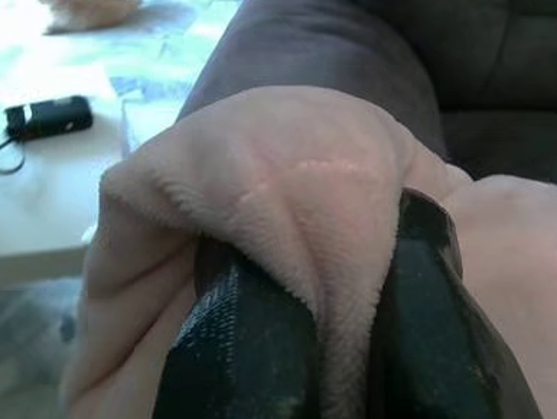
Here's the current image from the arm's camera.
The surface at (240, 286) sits 6.3 centimetres from the camera.
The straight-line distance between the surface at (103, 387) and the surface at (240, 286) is 6.5 centimetres.
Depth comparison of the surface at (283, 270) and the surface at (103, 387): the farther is the surface at (103, 387).
